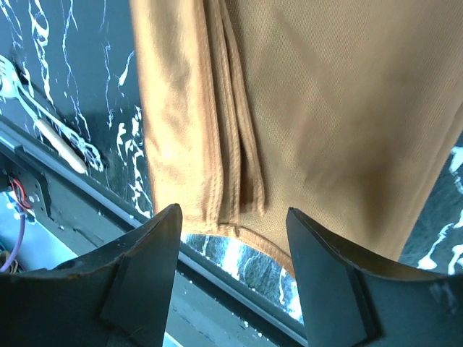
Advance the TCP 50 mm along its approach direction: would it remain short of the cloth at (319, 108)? no
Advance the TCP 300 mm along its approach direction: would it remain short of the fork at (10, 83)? no
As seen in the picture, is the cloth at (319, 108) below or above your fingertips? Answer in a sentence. In the picture, the cloth at (319, 108) is above the fingertips.
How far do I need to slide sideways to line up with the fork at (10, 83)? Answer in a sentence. The side-to-side move that centers the gripper on the fork at (10, 83) is 235 mm to the left.
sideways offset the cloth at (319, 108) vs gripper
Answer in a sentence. Taken left-right from the claw, the cloth at (319, 108) is located 44 mm to the right.
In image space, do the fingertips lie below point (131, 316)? No.
